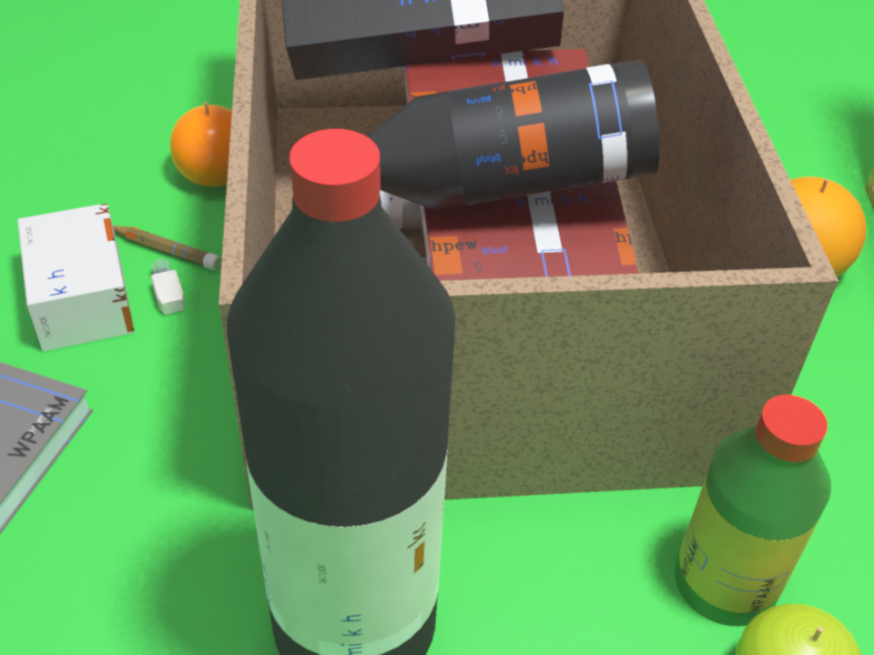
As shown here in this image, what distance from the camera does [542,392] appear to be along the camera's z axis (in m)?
0.585

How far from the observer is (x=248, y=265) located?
0.570 meters

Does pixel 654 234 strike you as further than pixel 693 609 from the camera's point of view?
Yes

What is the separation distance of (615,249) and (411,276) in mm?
302

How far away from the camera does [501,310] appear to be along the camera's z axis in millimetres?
536

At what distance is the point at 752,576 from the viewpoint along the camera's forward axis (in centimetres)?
56.1

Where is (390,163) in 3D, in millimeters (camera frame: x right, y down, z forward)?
(-27, -95, 637)

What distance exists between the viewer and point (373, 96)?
0.905 m

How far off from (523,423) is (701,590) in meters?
0.129

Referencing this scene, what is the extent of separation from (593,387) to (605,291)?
72 millimetres

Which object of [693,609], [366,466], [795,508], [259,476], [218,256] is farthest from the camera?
[218,256]

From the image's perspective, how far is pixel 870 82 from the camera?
0.965 metres

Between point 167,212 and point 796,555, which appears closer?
point 796,555

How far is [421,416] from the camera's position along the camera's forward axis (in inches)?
16.58

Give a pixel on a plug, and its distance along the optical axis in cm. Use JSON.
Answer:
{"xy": [167, 287], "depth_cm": 74.3}

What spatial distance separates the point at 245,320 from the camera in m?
0.406

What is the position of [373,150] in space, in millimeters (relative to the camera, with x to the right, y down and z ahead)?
(-21, -60, 372)

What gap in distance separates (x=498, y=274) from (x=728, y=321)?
154 mm
